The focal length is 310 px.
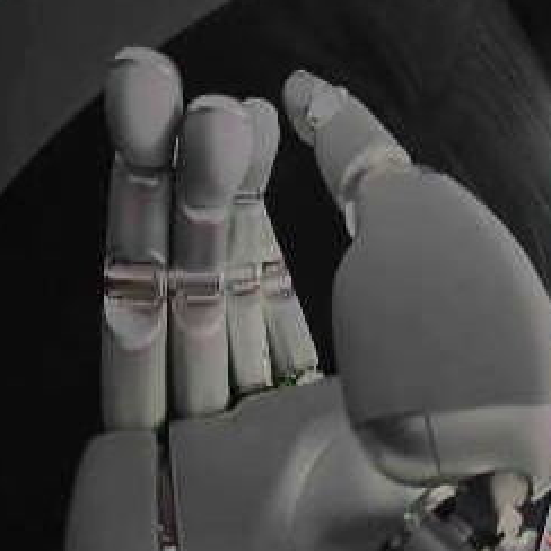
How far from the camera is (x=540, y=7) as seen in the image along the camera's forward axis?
61.25 inches

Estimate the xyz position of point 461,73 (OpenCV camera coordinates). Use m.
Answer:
(0.891, -0.761, 1.139)

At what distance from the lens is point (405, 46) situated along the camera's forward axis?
3.300ft

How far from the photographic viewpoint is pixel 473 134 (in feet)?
3.624

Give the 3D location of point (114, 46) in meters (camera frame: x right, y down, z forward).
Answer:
(-0.140, -0.142, 0.204)

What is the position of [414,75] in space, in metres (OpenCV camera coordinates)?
(0.540, -0.622, 0.999)

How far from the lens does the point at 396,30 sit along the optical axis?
3.276 feet

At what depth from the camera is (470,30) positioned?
4.120 ft

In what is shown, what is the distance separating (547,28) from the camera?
1.622 metres

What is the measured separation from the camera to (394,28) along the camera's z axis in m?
0.996

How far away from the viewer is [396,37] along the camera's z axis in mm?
990

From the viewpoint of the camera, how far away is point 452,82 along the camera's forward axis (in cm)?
109.8
